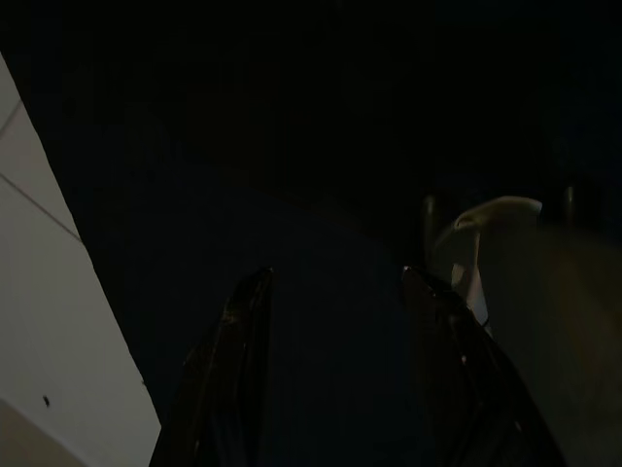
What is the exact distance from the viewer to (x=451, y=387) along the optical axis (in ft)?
0.251

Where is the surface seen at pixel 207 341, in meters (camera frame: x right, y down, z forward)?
(-0.020, 0.020, 0.074)

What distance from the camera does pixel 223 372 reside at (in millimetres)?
69

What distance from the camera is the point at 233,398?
0.066 meters

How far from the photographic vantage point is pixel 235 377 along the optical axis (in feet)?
0.225

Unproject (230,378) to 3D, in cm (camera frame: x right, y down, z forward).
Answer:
(-1.4, 2.5, 6.8)

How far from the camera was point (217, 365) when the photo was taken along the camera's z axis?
6.9 centimetres

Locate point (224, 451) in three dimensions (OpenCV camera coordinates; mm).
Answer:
(-15, 38, 67)

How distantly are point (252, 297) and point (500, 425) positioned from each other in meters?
0.053

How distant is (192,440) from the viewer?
5.9 centimetres

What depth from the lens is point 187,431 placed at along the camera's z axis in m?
0.060

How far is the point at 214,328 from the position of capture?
3.04 inches

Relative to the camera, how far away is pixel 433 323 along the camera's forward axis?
87 millimetres
